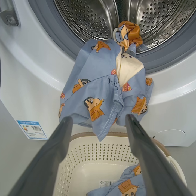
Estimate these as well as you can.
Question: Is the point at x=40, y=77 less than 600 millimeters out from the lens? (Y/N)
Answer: Y

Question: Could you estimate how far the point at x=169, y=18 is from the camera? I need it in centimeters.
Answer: 46.0 centimeters

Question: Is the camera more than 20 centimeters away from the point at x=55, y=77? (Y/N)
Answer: Y

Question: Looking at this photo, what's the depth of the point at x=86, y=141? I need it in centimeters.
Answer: 37.2 centimeters

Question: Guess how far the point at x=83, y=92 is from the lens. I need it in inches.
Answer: 9.8 inches

